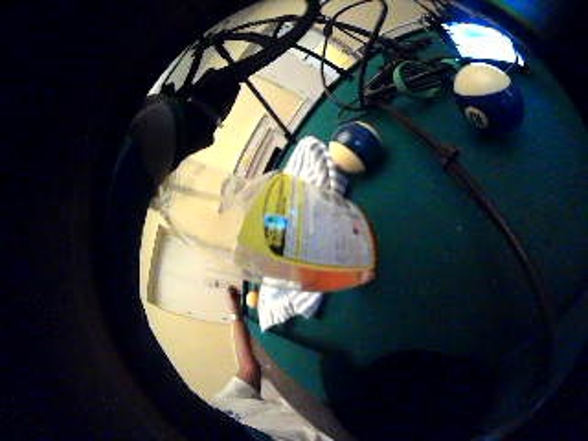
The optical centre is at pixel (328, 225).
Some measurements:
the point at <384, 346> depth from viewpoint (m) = 0.08
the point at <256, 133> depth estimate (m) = 2.07
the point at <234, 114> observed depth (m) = 1.73
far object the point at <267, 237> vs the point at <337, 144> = point at <337, 144>
